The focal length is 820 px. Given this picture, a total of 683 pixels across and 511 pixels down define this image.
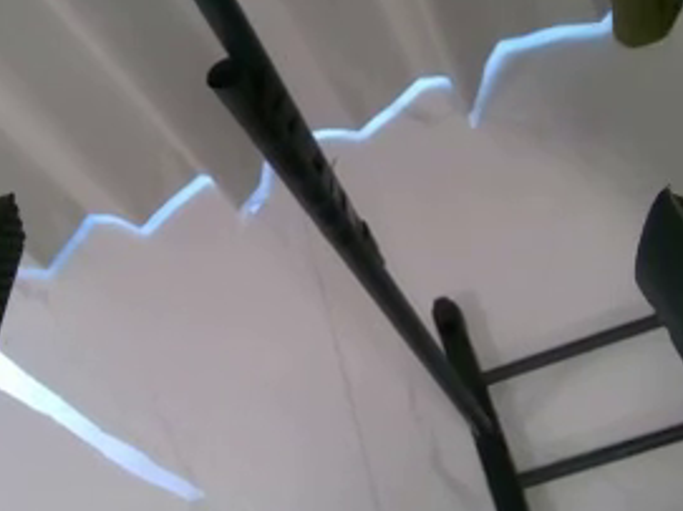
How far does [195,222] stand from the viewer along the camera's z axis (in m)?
1.426

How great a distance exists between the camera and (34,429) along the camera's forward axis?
133.9 centimetres

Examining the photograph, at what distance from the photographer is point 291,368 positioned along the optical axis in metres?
1.233

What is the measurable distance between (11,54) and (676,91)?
3.184ft

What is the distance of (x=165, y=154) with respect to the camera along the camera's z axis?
1374 mm

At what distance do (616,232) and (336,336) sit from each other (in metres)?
0.420

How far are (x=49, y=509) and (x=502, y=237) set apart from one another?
81.7 cm

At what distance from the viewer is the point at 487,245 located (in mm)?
1222

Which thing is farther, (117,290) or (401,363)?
(117,290)

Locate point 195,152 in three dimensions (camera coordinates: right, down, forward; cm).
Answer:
(-23.8, -16.8, 130.8)

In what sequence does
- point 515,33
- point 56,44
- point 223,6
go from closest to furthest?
point 223,6
point 56,44
point 515,33

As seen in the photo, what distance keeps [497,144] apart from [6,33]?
0.751 m

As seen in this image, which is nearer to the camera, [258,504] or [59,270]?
[258,504]

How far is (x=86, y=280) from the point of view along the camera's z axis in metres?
1.447

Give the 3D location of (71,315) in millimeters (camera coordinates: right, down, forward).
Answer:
(-483, 108, 1425)

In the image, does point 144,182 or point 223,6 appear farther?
point 144,182

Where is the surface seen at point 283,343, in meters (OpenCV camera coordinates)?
(-0.092, 0.135, 1.260)

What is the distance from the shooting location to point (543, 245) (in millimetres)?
1193

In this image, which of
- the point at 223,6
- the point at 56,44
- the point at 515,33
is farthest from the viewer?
the point at 515,33

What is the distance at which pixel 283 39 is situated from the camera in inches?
48.33

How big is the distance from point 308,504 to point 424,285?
13.99 inches

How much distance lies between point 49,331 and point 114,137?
0.379 meters

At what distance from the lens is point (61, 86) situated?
47.70 inches
